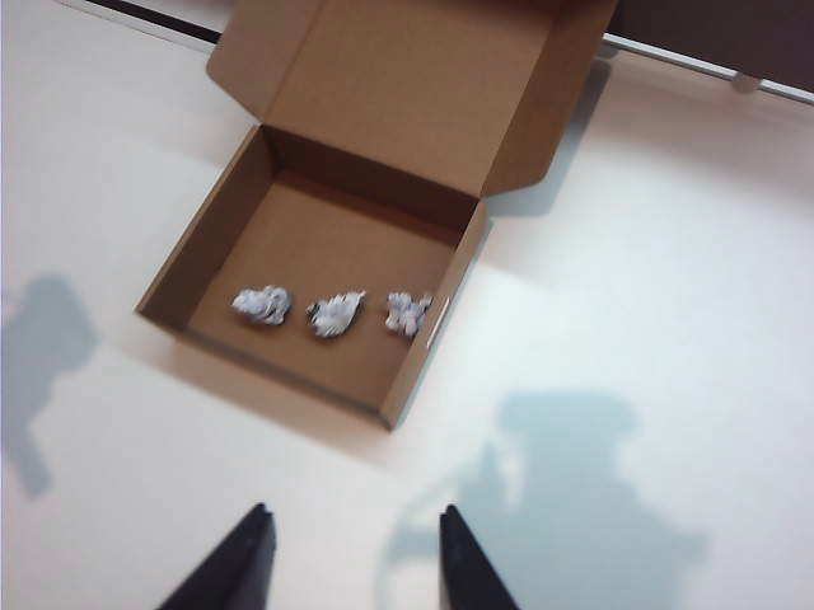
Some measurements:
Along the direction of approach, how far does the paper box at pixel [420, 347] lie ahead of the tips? Roughly 26.0 centimetres
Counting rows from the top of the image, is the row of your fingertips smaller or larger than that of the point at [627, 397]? Larger
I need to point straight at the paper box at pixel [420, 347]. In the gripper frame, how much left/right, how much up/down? Right by 0.8 centimetres, down by 15.2 centimetres
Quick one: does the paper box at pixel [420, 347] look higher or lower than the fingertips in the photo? Higher
